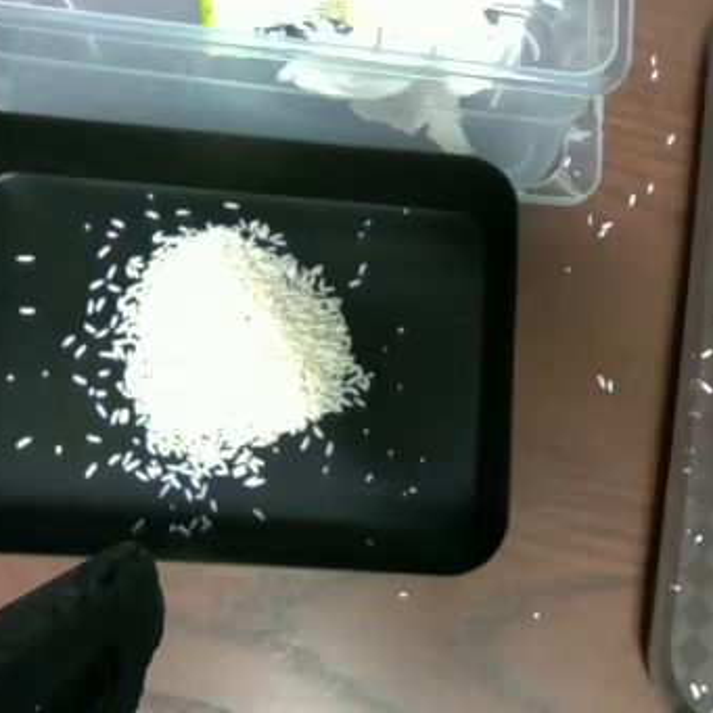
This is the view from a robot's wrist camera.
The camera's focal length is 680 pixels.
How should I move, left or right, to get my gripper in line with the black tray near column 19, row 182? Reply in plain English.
Measured against the claw, the black tray near column 19, row 182 lies left.

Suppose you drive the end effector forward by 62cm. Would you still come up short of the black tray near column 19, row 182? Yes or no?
no

